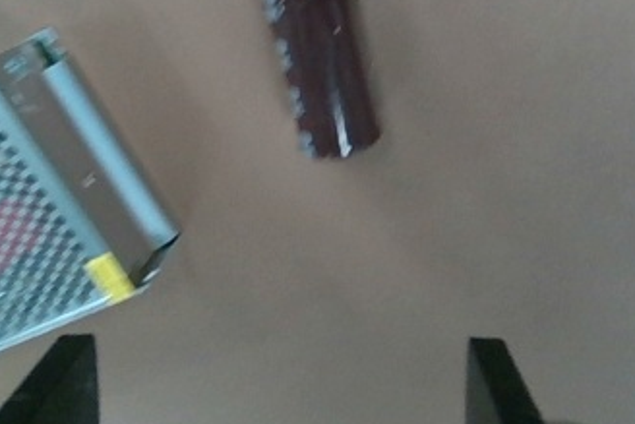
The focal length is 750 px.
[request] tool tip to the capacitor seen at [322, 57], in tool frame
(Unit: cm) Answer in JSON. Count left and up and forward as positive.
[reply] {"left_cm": -0.8, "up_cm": 7.0, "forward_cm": 9.5}
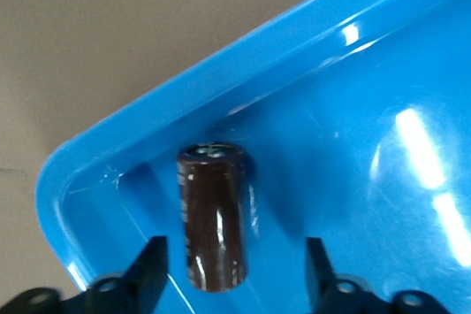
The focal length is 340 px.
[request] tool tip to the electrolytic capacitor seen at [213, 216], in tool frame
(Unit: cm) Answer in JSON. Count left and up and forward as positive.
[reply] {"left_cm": 0.7, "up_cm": 3.2, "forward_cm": -2.4}
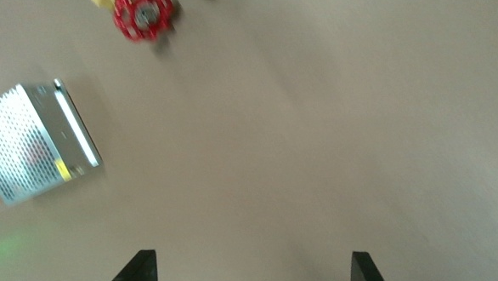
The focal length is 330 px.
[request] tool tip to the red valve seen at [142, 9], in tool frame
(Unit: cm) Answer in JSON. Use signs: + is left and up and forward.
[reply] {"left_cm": 9.7, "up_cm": 16.2, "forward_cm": 11.6}
